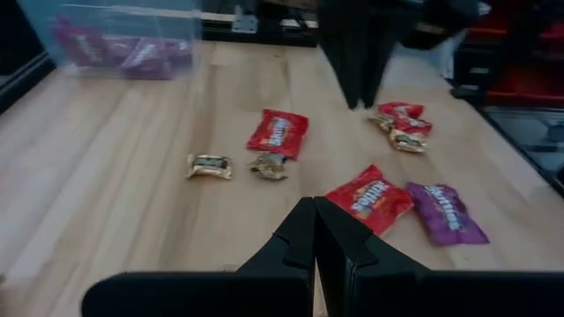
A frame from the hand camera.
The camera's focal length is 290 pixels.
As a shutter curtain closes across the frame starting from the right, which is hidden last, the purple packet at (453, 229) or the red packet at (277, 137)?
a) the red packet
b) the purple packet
a
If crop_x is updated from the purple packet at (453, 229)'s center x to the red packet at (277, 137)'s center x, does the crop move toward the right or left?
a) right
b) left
b
